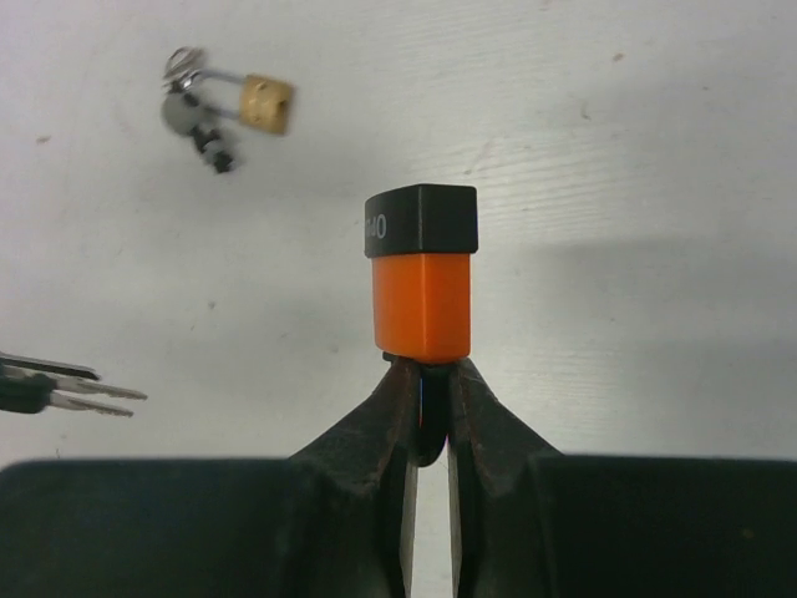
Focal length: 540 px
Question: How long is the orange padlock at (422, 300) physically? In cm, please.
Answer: 4.1 centimetres

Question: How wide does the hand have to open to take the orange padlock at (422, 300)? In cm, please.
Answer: 2.4 centimetres

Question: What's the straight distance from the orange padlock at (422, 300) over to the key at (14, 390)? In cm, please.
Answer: 12.5 centimetres

